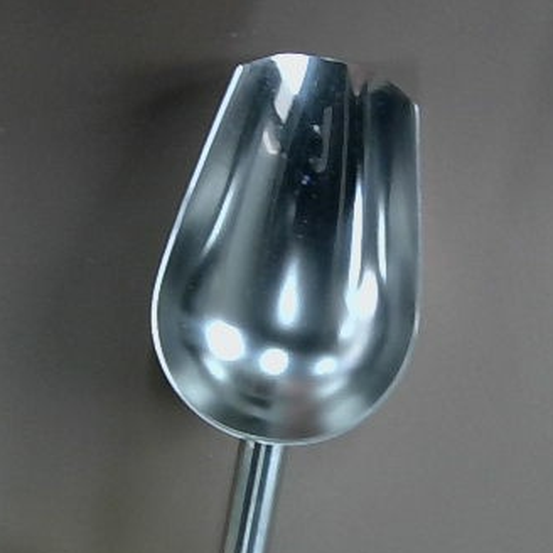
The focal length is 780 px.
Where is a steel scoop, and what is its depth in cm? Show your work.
Location: (287, 289)
Endpoints: (155, 329), (378, 404)
Size in the image = √((378 − 155)² + (404 − 329)²) = 235 px
Physical size ≈ 8.7 cm
Depth = focal length × physical size ÷ size in the image = 780 × 8.7 ÷ 235 = 28.9 cm
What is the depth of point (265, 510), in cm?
29.3
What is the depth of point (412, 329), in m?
0.29
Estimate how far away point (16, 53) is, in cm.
30.3
